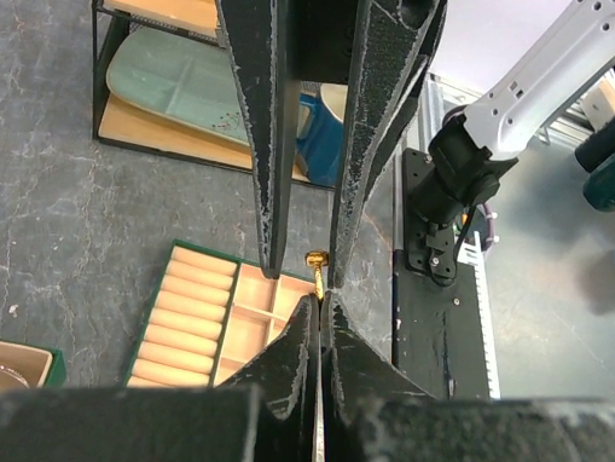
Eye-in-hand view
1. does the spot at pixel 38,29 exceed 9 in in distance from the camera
yes
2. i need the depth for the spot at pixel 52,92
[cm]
52.5 cm
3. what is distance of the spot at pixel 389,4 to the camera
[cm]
11.4 cm
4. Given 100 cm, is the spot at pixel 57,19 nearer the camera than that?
yes
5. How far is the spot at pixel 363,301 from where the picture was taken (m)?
0.519 m
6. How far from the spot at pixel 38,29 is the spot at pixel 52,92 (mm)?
100 mm
